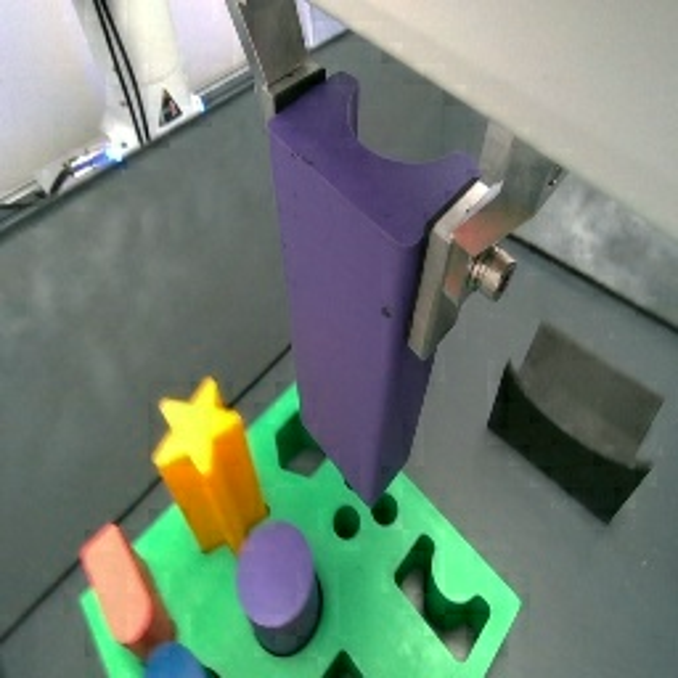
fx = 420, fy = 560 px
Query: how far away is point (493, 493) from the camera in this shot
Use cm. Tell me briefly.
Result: The depth of point (493, 493) is 38.7 centimetres.
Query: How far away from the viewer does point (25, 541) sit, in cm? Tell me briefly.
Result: Measured from the camera, point (25, 541) is 35.0 centimetres away.
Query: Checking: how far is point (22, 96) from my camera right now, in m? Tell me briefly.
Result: The range from the camera to point (22, 96) is 0.746 metres.
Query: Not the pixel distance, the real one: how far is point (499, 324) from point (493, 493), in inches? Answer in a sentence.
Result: Measured in 3D, the distance from point (499, 324) to point (493, 493) is 6.7 inches.
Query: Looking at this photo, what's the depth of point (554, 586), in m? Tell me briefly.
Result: Point (554, 586) is at a depth of 0.343 metres.
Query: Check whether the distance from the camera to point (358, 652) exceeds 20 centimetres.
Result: yes
